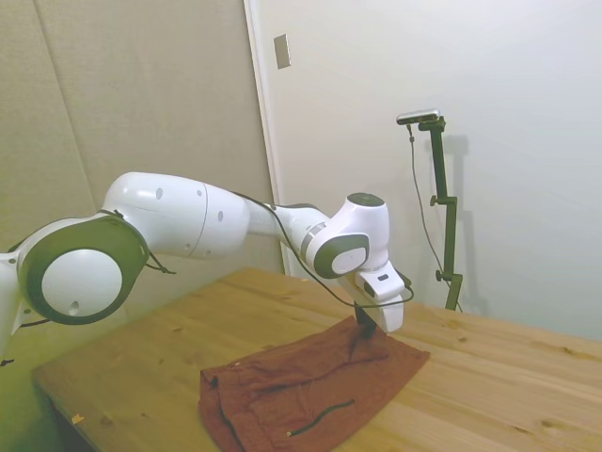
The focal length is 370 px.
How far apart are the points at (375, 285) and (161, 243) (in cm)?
39.3
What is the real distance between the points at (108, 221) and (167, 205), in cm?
7.2
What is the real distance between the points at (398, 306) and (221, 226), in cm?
38.2
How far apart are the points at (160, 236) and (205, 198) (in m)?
0.07
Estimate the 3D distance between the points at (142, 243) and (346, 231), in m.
0.34
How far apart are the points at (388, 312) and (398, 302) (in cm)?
2.6
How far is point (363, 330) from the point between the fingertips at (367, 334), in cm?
1.3
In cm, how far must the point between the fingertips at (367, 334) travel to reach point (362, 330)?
1.3
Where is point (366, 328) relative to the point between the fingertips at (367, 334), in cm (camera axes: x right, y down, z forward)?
-0.8, -2.4, -3.4
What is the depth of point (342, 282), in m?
0.83
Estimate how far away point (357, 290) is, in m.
0.77
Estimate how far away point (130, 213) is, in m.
0.43
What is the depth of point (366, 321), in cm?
79.4
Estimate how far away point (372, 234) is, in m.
0.66
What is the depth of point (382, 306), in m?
0.68
